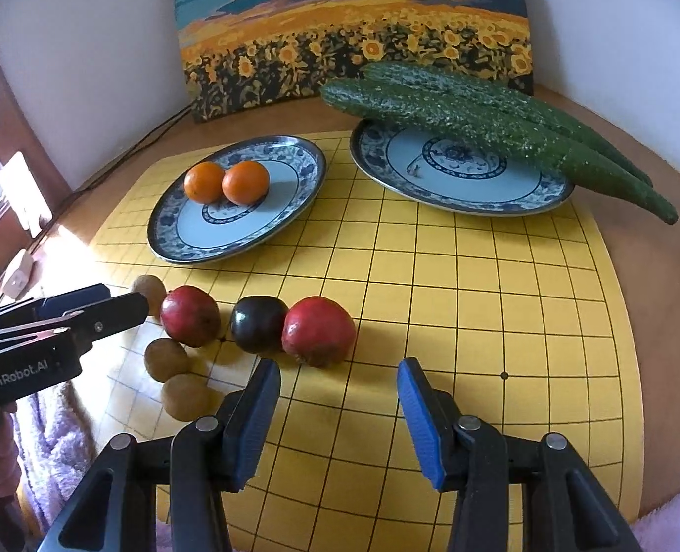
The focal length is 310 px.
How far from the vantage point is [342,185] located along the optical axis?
0.700ft

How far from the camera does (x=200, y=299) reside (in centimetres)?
14.0

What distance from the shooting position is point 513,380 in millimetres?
114

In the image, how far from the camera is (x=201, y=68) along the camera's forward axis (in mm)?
333

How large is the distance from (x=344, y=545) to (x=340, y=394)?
0.068 m

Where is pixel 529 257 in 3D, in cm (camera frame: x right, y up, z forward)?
(11.0, 1.1, 15.1)

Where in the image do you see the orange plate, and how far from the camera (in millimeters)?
(291, 192), 211 millimeters

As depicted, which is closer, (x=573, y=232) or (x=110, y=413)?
(x=110, y=413)

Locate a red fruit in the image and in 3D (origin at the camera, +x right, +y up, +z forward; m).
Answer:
[319,331], at (-0.008, -0.021, 0.116)

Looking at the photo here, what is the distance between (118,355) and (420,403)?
0.605 feet

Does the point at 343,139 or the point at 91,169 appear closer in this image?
the point at 343,139

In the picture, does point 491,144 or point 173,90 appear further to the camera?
point 173,90

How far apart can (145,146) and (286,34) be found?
29.2 centimetres

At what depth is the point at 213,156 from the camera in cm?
25.3

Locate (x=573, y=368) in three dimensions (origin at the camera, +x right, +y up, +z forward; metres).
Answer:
(0.113, -0.043, 0.109)

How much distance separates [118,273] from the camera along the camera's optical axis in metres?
0.205

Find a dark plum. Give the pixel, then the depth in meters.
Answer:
(258, 324), 0.129 meters

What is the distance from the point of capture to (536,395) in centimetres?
10.7

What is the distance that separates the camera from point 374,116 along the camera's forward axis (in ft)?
0.703

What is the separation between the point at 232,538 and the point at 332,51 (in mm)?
462
